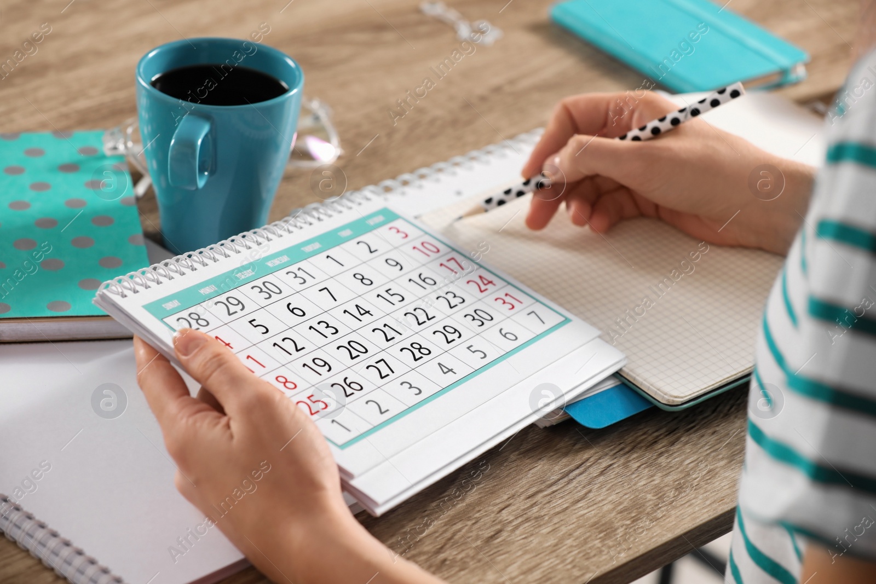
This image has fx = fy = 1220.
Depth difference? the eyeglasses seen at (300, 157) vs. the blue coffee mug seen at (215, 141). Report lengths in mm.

Just about 114 millimeters.

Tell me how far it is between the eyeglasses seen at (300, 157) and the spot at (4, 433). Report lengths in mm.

About 240 millimeters, straight-line.

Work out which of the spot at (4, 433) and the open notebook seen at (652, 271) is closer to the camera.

The spot at (4, 433) is the nearer one.

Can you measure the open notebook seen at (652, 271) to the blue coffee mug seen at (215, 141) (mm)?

They're about 219 millimeters apart.

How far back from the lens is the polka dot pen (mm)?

Maybe 619 millimeters.

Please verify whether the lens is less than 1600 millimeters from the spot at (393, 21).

Yep

